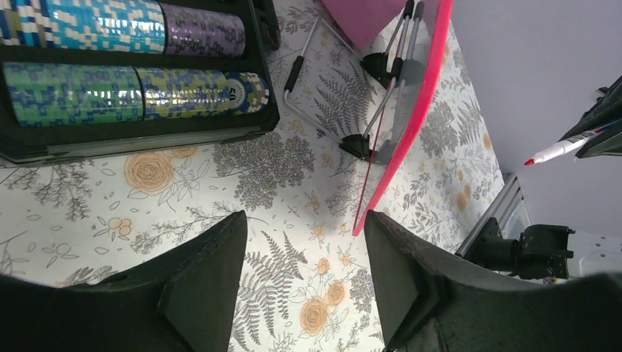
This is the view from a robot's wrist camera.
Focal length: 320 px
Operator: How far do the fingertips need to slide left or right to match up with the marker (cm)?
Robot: Right: 20.5 cm
